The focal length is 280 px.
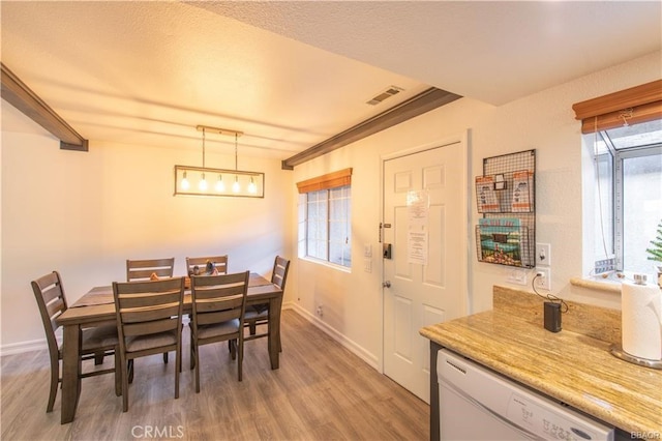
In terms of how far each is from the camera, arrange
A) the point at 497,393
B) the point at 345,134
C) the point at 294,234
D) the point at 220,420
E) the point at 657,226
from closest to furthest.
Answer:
the point at 497,393 → the point at 657,226 → the point at 220,420 → the point at 345,134 → the point at 294,234

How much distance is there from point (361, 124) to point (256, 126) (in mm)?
1088

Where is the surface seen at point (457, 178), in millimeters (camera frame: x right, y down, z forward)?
(904, -299, 2023)

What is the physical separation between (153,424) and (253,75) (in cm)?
253

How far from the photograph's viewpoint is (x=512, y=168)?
171cm

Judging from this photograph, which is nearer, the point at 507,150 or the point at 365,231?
the point at 507,150

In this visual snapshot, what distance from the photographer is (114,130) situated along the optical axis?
309 centimetres

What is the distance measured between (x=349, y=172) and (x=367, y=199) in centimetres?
44

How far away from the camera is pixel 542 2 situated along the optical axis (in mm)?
954

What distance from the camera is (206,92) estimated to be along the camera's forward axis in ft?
7.06

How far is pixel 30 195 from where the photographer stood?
3168 millimetres

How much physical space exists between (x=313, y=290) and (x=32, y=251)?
10.7 feet

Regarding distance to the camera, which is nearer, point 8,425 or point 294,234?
point 8,425

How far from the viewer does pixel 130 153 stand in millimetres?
3605

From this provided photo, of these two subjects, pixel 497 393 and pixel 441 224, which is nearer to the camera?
pixel 497 393

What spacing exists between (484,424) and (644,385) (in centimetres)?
57

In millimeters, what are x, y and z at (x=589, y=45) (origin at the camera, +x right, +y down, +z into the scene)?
(1082, -735, 1188)

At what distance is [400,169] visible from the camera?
2.49 m

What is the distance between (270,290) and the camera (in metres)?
2.85

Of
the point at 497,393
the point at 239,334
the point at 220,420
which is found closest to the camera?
the point at 497,393

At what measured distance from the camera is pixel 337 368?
278 cm

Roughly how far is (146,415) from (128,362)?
54 centimetres

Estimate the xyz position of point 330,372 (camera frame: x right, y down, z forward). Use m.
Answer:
(0.00, 1.45, 2.71)
